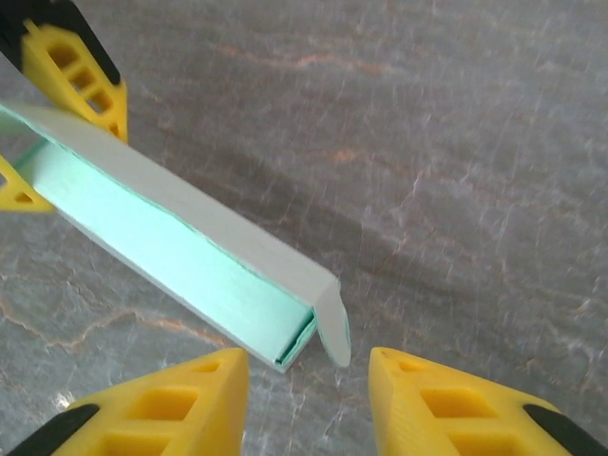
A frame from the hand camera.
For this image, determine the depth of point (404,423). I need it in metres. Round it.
0.06 m.
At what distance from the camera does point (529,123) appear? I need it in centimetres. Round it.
31 cm.
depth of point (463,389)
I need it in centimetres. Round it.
7 cm.
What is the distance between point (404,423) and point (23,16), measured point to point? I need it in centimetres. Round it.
19 cm.
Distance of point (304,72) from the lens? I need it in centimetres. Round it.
34 cm.
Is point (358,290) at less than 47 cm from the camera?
Yep.
